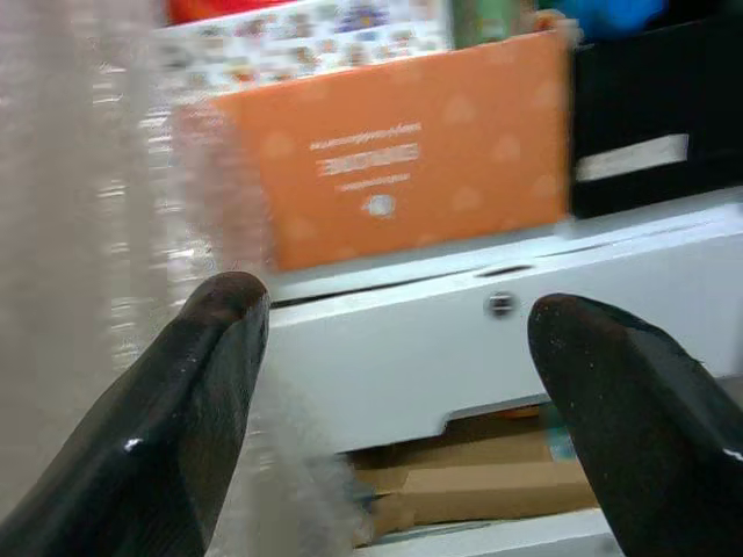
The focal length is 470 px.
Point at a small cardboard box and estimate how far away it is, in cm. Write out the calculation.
Pixel: (439, 147)
Edges: (262, 183), (566, 123)
Size in the image = sqrt((566 - 262)^2 + (183 - 123)^2) = 310 px
Physical size ≈ 21.3 cm
Depth = focal length * physical size / size in the image = 470 * 21.3 / 310 = 32.3 cm
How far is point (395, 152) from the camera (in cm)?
32.5
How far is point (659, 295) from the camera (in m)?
0.37
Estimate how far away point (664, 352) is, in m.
0.07
